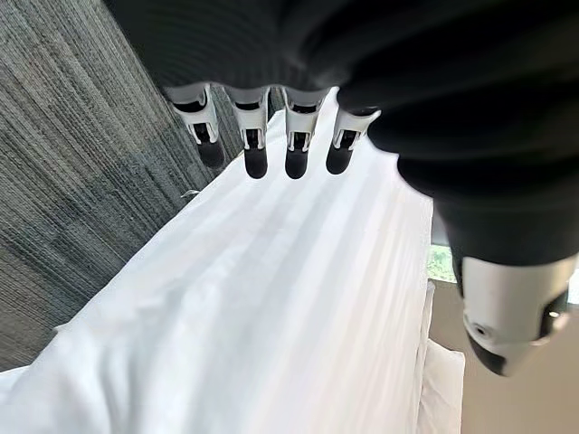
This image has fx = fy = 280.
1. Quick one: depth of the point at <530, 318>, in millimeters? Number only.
84
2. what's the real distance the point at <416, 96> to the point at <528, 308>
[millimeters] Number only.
69
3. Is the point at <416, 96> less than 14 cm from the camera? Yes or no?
Yes.
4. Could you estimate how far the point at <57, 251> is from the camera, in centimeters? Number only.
48.3
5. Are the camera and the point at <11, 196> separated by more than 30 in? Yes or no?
No.
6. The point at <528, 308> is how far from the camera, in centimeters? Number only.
8.1
